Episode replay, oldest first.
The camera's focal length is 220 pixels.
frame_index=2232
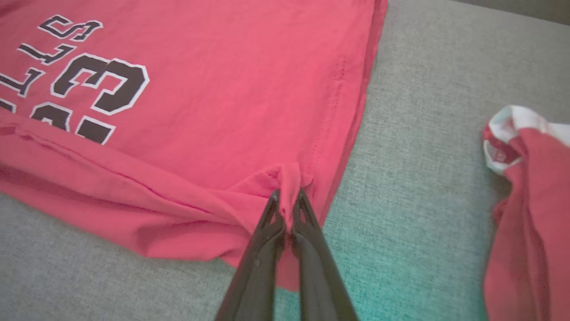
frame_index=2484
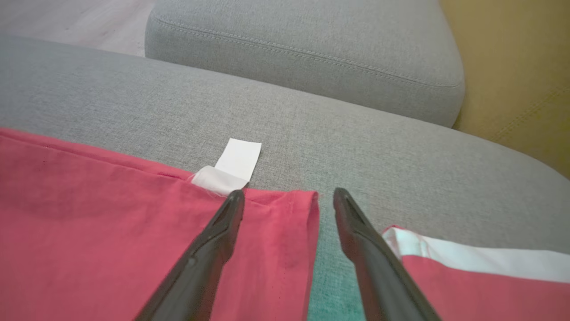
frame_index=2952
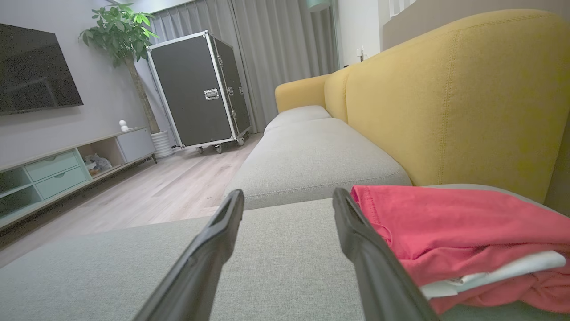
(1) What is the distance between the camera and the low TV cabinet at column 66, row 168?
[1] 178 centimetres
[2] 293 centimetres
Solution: [1]
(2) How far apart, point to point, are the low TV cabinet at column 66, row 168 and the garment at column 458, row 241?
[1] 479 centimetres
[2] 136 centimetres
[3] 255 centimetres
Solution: [3]
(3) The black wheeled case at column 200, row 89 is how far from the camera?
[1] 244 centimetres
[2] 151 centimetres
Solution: [1]
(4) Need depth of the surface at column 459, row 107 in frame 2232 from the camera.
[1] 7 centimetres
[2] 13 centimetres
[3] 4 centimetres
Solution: [2]
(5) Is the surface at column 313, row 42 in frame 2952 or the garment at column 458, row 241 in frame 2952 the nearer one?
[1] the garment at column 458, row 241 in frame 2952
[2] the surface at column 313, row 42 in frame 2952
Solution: [1]
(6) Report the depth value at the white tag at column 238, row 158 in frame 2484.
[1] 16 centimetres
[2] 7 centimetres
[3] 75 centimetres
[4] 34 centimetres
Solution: [1]
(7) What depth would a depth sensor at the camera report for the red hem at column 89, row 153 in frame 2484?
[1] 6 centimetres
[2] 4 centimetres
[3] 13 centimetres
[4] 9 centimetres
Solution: [3]
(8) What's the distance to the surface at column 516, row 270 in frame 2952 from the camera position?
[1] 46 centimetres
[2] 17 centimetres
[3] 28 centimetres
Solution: [2]
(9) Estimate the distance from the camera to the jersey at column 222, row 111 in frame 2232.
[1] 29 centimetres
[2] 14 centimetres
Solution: [2]
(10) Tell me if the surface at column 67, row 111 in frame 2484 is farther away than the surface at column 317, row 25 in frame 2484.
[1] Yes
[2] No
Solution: [2]
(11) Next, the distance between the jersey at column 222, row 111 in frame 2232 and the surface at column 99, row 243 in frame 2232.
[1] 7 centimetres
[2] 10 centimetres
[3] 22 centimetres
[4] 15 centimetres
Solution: [2]
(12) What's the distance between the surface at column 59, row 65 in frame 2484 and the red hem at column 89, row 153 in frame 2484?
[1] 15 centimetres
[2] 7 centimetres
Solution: [1]
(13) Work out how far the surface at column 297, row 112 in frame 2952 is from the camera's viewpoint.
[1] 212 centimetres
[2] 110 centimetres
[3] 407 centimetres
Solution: [1]
